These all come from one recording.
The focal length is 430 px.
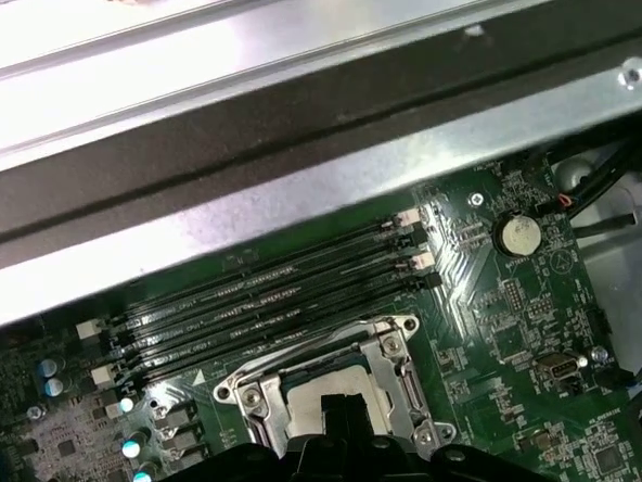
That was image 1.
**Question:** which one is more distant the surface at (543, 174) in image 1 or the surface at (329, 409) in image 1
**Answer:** The surface at (543, 174) in image 1

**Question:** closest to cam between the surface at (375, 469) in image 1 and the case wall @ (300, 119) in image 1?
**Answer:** The case wall @ (300, 119) in image 1

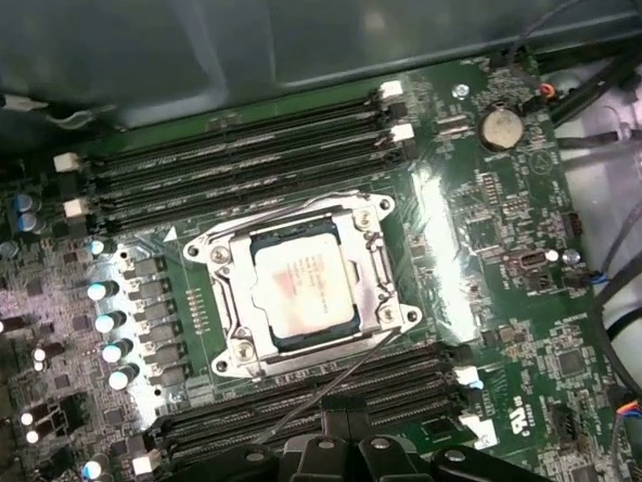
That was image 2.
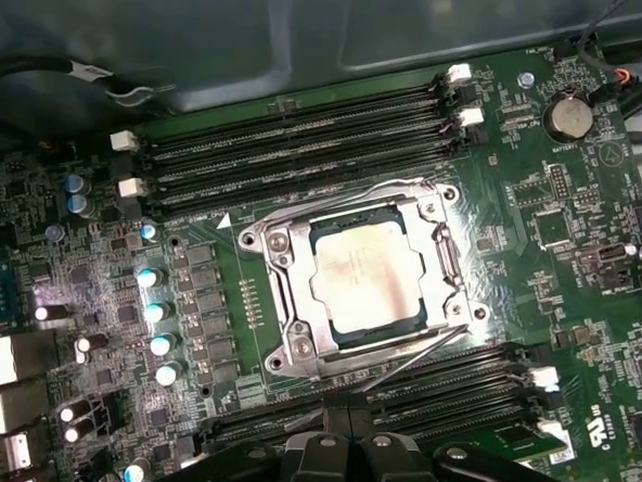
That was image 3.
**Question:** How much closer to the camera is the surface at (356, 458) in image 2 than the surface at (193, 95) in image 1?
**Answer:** 4.6 in

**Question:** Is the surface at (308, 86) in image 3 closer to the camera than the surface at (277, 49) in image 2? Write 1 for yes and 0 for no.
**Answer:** 0

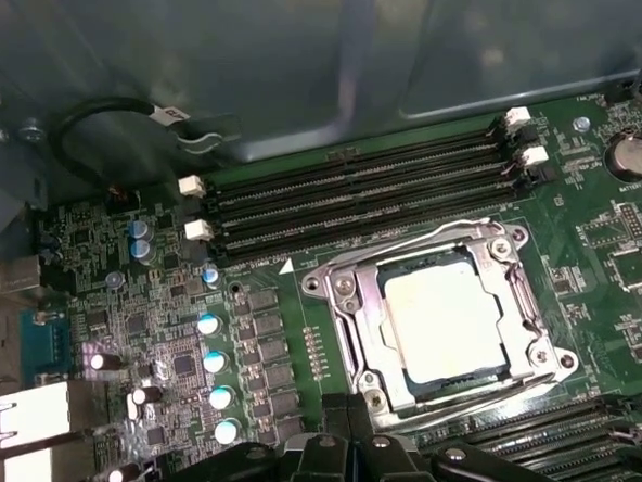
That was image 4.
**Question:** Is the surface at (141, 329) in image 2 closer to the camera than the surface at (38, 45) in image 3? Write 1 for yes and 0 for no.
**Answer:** 0

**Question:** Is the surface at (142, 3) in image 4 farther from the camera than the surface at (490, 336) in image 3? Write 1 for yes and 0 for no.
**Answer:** 0

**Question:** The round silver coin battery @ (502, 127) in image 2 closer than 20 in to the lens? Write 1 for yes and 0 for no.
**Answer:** 1

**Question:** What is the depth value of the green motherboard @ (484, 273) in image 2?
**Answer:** Roughly 8.4 in

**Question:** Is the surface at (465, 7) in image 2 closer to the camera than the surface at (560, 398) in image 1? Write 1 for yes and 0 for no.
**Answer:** 1

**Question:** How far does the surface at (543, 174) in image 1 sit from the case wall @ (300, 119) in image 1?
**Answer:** Roughly 7.9 in

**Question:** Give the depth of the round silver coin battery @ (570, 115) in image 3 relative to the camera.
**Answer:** Roughly 7.9 in

